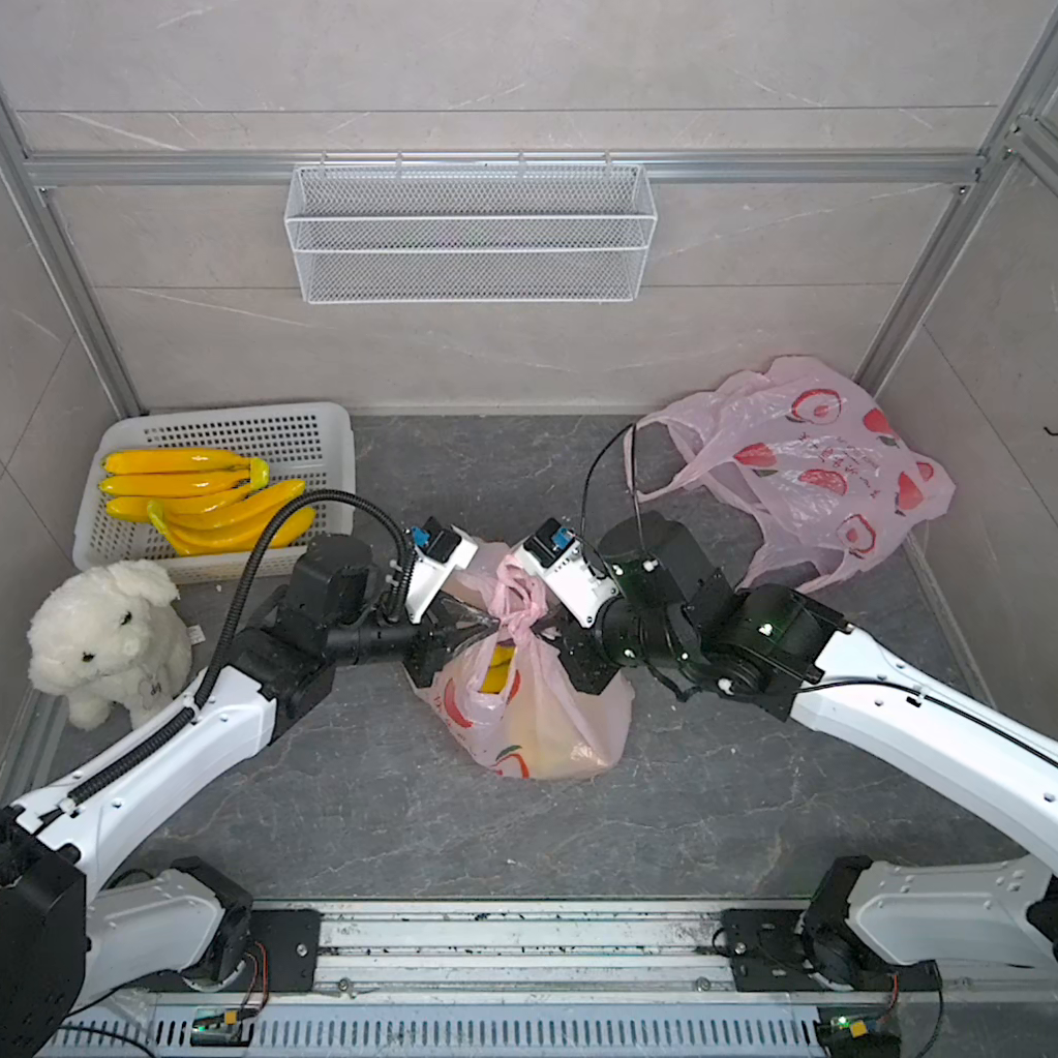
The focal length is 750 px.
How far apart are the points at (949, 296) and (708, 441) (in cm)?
38.1
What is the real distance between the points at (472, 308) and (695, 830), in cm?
74.0
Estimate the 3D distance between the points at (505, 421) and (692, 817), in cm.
64.1
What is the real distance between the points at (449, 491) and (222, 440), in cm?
34.4
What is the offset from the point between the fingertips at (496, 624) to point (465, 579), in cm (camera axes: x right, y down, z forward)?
-3.1, -3.9, 4.1
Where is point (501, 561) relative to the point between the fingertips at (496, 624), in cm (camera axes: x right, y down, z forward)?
0.0, -7.2, -7.5
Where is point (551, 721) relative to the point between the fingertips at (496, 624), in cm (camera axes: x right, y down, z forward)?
5.6, 10.0, 0.7
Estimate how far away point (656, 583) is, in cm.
56.2
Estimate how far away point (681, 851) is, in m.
0.813
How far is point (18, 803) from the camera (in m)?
0.446
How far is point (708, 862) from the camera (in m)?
0.809
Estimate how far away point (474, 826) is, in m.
0.832
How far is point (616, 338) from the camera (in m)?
1.162
